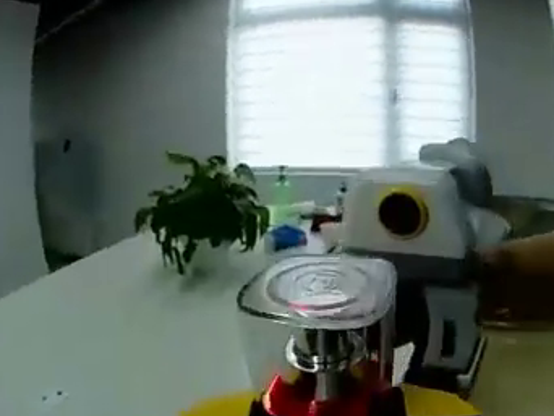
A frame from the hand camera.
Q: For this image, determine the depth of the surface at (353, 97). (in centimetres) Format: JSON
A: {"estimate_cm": 224}
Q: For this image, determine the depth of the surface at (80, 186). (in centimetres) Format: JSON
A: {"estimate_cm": 303}
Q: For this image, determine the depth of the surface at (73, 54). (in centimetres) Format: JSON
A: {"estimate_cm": 288}
